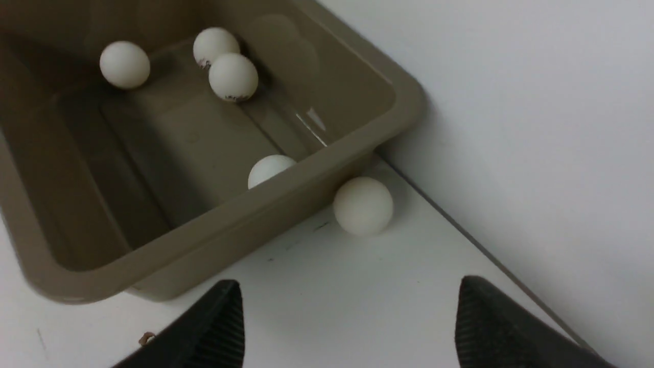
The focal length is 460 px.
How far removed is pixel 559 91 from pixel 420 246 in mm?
129

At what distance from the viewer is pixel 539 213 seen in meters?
0.250

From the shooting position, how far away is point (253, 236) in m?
0.278

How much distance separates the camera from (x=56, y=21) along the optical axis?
1.219 ft

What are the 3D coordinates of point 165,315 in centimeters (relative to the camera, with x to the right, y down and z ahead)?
(-9.9, 7.1, 26.9)

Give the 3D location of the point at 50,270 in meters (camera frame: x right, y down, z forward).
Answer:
(-0.115, 0.032, 0.187)

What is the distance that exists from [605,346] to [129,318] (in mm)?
267

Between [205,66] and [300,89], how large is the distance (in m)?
0.082

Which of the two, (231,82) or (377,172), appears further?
(231,82)

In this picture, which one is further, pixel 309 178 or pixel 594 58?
pixel 309 178

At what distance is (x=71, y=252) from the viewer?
0.215 m

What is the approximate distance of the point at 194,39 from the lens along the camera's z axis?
16.47 inches

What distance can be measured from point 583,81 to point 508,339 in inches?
5.60

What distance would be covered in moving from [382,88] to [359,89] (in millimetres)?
26

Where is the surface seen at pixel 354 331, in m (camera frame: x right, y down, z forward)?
(0.010, 0.079, 0.262)

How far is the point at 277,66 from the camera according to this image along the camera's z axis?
37.8cm

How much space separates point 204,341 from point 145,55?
0.355 meters

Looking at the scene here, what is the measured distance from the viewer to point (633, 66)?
0.169 meters

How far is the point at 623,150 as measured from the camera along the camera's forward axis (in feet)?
0.620

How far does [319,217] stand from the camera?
30.9 cm

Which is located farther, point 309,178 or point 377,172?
point 377,172

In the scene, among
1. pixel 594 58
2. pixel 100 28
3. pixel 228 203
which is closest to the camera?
pixel 594 58

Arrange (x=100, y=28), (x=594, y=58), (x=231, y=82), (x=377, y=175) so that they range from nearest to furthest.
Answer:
(x=594, y=58) < (x=377, y=175) < (x=231, y=82) < (x=100, y=28)
